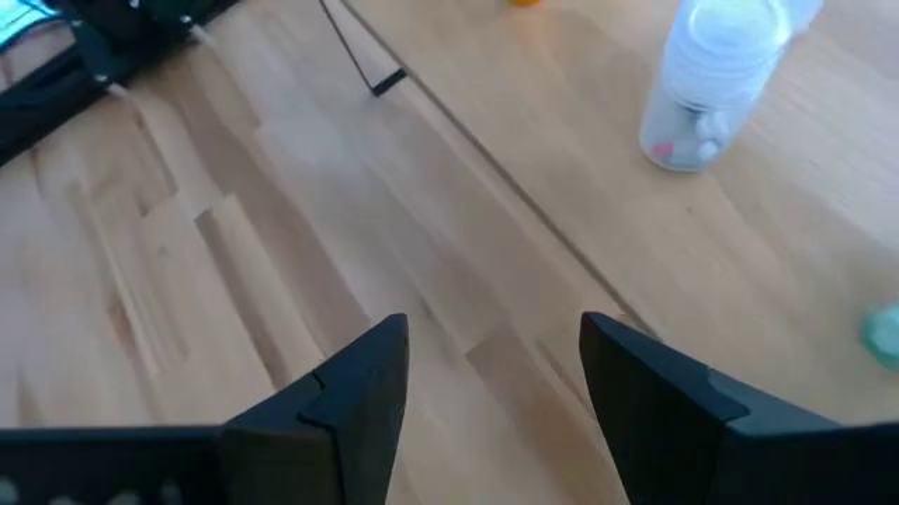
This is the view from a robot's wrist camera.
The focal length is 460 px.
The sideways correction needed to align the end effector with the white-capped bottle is 7 centimeters right.
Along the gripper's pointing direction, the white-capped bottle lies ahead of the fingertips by 5 centimeters.
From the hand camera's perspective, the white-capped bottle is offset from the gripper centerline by 6 centimeters up.
